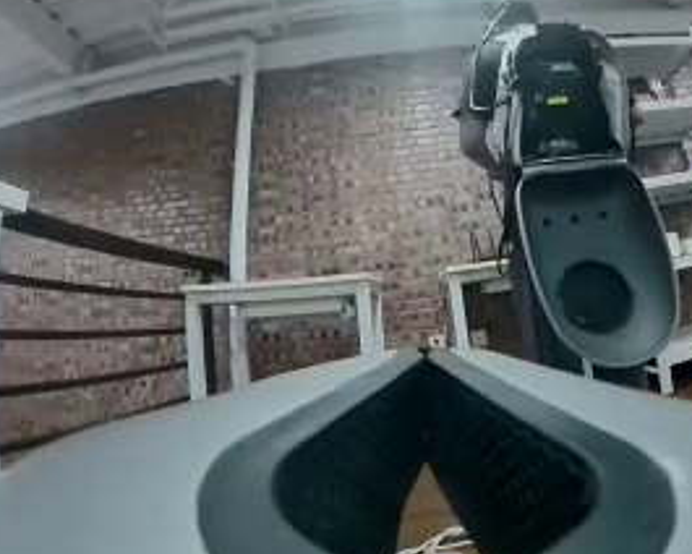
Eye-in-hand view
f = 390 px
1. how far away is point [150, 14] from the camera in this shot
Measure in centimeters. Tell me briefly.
Relative to the camera, point [150, 14] sits at a depth of 279.4 centimeters.
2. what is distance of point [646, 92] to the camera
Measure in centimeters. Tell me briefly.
Seen from the camera, point [646, 92] lies at a depth of 166.5 centimeters.
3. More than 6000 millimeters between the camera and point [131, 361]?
Nope.
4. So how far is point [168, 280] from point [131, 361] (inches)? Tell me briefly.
The straight-line distance between point [168, 280] and point [131, 361] is 26.6 inches.
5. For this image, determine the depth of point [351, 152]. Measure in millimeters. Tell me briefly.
The distance between the lens and point [351, 152] is 2722 millimeters.
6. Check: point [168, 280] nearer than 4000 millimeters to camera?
Yep.
